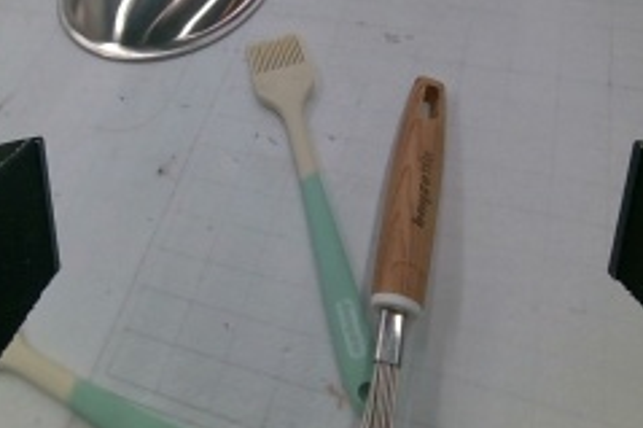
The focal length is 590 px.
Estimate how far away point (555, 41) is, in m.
0.31
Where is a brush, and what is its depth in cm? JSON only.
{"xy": [281, 65], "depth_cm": 32.1}
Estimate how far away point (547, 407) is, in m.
0.21
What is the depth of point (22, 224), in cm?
8.6
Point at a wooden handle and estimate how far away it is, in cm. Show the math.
Position in the image: (407, 232)
Edge pixels: (385, 190), (438, 198)
Apparent span = √((438 - 385)² + (198 - 190)²) = 54 px
Physical span ≈ 2.3 cm
Depth = focal length × physical span / apparent span = 590 × 2.3 / 54 = 25.1 cm
